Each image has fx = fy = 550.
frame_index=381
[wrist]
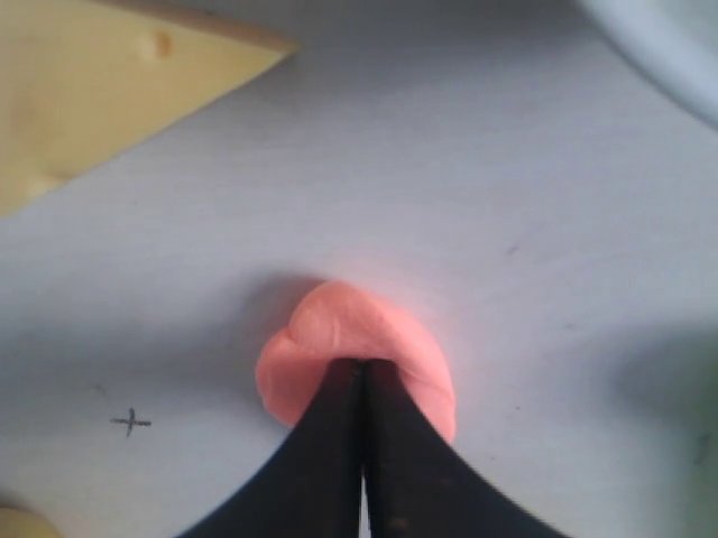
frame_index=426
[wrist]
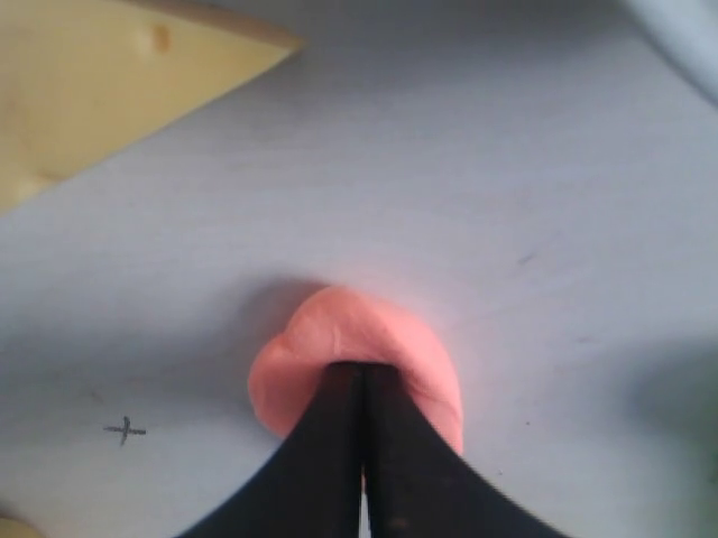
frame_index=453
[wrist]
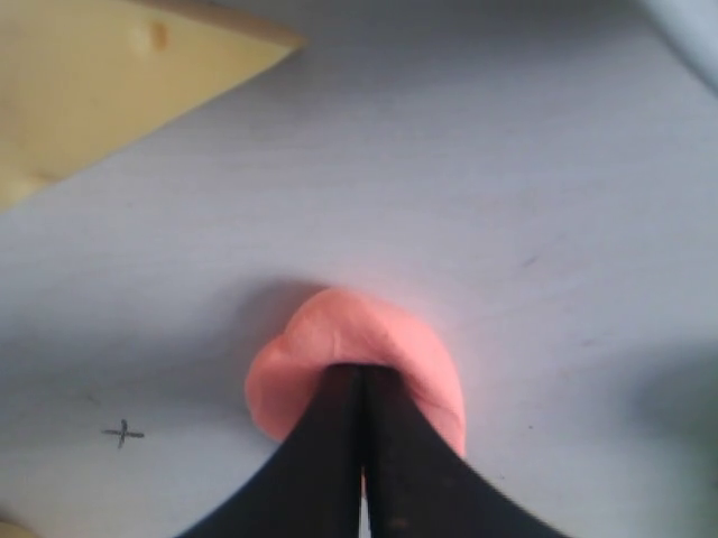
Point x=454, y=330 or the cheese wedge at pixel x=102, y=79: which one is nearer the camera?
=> the cheese wedge at pixel x=102, y=79
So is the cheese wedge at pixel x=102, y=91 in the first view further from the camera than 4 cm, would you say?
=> yes
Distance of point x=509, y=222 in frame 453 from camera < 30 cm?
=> yes
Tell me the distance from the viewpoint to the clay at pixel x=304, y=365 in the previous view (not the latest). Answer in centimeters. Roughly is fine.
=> 12 cm
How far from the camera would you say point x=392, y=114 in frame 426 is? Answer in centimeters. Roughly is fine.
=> 11 cm
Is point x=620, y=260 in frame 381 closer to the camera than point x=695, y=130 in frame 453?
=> no
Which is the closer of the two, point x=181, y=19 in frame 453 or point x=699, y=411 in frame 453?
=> point x=181, y=19 in frame 453
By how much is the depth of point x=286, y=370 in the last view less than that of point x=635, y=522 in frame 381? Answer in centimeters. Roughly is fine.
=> 4 cm
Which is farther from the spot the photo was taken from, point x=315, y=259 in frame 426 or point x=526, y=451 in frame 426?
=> point x=526, y=451 in frame 426
